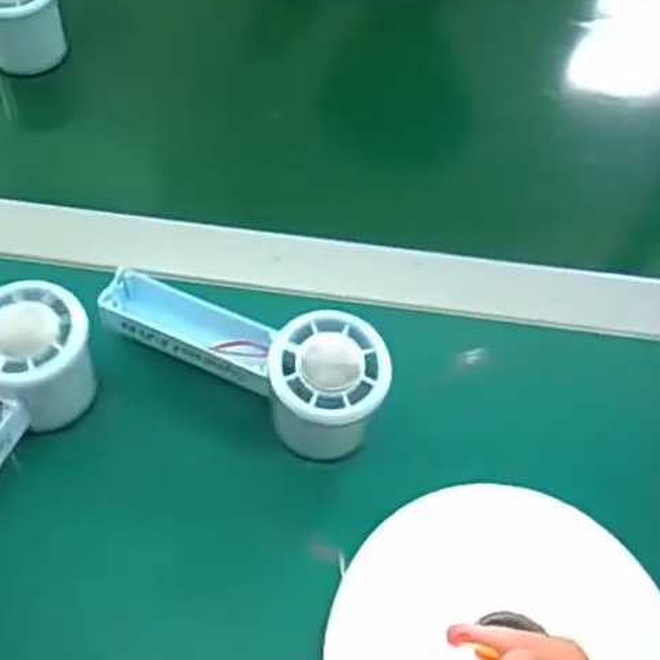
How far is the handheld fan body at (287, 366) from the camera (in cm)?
41.0
